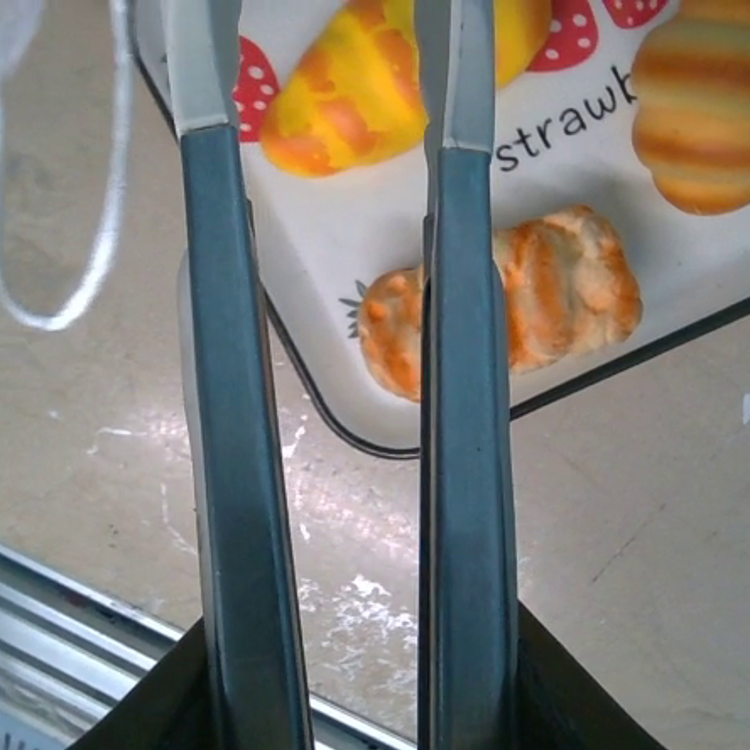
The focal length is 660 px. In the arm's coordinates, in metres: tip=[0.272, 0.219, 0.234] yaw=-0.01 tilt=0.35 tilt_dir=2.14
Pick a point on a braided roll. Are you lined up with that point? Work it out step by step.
Braided roll: pixel (526, 304)
Going straight down, the gripper lands at: (366, 627)
Error right in the image: about 0.027 m
Error up in the image: about 0.037 m
Image right, in the arm's axes = (cos(yaw), sin(yaw)) = (cos(-0.01), sin(-0.01)) = (1.000, -0.010)
Image up, in the arm's axes = (-sin(yaw), cos(yaw)) = (0.010, 1.000)
Move = error right * image right + error up * image up = 0.027 * (1.000, -0.010) + 0.037 * (0.010, 1.000) = (0.027, 0.037) m
Target = tip + move = (0.272, 0.219) + (0.027, 0.037) = (0.299, 0.256) m
Length of the move = sqrt(0.027^2 + 0.037^2) = 0.046 m
Lined up (within 0.02 m)? 0.046 >= 0.02, so no
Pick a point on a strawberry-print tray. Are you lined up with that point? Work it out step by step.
Strawberry-print tray: pixel (728, 262)
Going straight down, the gripper lands at: (366, 627)
Error right in the image: about 0.110 m
Error up in the image: about 0.052 m
Image right, in the arm's axes = (cos(yaw), sin(yaw)) = (cos(-0.01), sin(-0.01)) = (1.000, -0.010)
Image up, in the arm's axes = (-sin(yaw), cos(yaw)) = (0.010, 1.000)
Move = error right * image right + error up * image up = 0.110 * (1.000, -0.010) + 0.052 * (0.010, 1.000) = (0.111, 0.051) m
Target = tip + move = (0.272, 0.219) + (0.111, 0.051) = (0.383, 0.270) m
Length of the move = sqrt(0.111^2 + 0.051^2) = 0.122 m
Lined up (within 0.02 m)? 0.122 >= 0.02, so no
